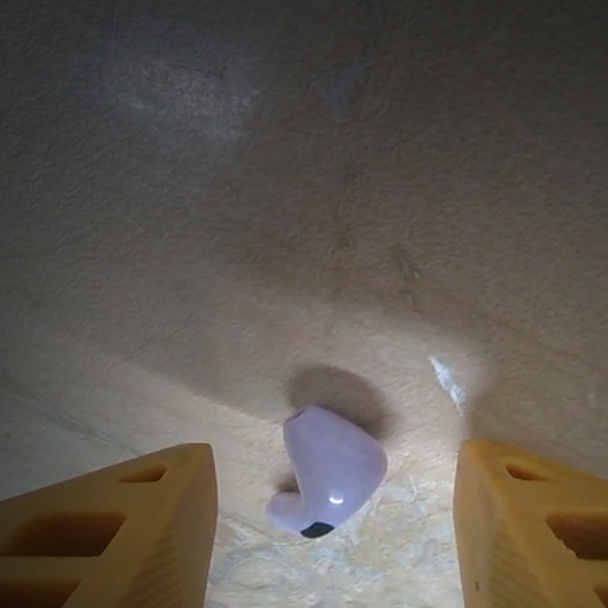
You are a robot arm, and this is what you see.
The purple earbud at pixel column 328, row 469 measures 13 millimeters across.
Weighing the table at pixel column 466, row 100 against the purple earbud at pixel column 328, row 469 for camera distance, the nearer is the table.
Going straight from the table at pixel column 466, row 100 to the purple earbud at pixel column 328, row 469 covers 54 millimeters.
